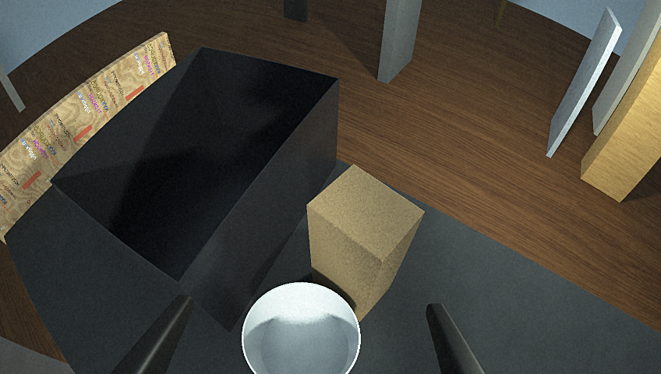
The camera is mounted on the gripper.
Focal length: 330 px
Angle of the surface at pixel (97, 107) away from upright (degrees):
0°
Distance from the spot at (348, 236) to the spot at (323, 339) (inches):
7.6in
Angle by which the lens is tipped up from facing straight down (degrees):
38°
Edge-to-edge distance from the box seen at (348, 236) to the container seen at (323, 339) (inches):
0.4in
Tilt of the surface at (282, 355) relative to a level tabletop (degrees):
0°
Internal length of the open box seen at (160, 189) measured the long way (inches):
12.5in
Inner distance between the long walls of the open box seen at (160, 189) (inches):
9.9in
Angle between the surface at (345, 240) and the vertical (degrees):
1°
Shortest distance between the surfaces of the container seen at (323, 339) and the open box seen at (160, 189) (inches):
1.3in
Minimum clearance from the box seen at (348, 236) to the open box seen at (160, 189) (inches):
2.5in
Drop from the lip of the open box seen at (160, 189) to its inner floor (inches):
6.9in
